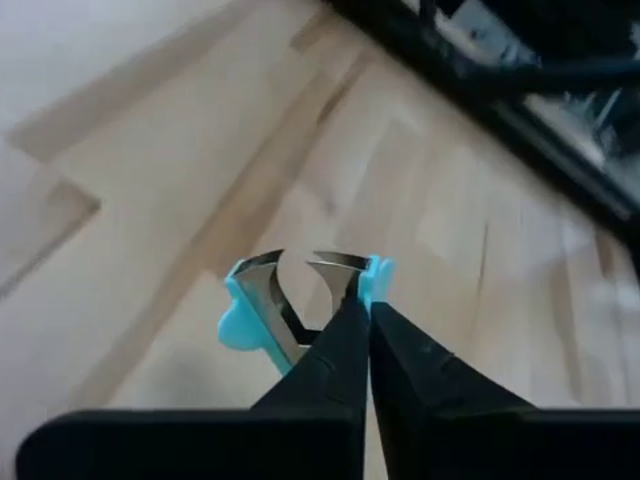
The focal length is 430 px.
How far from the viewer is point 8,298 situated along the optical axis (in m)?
0.141

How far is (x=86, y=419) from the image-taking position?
0.036 meters

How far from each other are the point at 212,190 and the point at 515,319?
197 millimetres

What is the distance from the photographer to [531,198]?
378mm

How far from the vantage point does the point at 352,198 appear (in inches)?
9.77

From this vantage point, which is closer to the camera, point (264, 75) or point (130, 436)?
point (130, 436)

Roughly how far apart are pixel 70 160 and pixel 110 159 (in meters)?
0.015

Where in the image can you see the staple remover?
(375,278)

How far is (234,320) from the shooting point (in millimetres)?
139

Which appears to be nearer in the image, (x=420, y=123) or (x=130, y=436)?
(x=130, y=436)

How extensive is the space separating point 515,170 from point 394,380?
373 mm

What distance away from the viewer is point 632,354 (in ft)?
1.034

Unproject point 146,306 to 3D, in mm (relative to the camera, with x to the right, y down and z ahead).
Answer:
(-65, 25, 161)

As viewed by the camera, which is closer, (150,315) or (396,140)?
(150,315)

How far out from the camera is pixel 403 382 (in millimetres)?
71

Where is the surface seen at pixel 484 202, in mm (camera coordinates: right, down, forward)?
(127, -29, 330)

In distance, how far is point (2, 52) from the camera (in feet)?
0.599

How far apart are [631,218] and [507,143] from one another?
148mm
